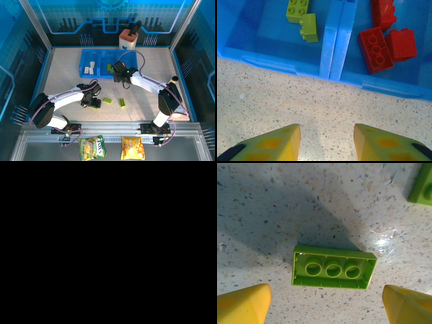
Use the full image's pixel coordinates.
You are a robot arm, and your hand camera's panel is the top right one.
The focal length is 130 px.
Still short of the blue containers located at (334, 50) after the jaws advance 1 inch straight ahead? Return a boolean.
true
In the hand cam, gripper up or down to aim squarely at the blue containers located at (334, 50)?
up
